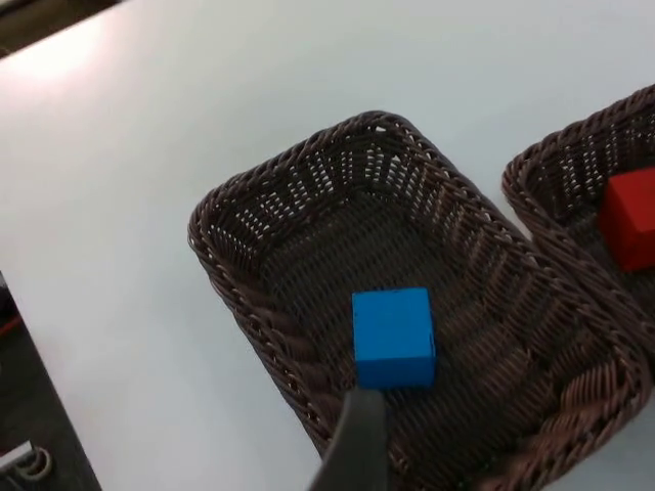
Operator: To approach the blue cube @ <392, 321> from the side facing the red cube @ <626, 217>, do I come in from the left or right, in the camera view?
Robot: right
Operator: Reading this image like a line of Arabic text, which would you reach first, the blue cube @ <392, 321> or the red cube @ <626, 217>?
Robot: the red cube
